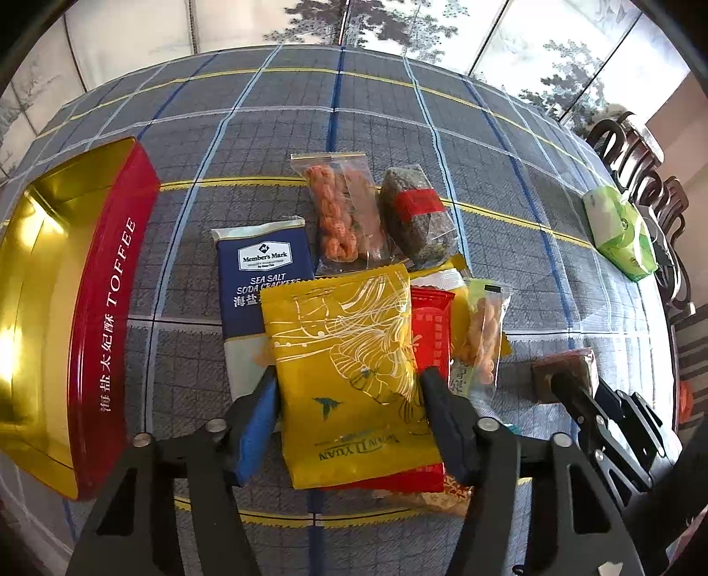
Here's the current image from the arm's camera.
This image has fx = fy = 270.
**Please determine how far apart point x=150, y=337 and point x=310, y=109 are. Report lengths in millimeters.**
242 millimeters

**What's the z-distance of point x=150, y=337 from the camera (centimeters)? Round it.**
13 centimeters

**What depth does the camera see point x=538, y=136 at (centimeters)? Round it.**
31 centimeters

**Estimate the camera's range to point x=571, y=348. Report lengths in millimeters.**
179 millimeters

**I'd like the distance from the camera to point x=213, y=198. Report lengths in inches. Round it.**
7 inches

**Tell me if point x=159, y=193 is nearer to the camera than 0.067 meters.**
No

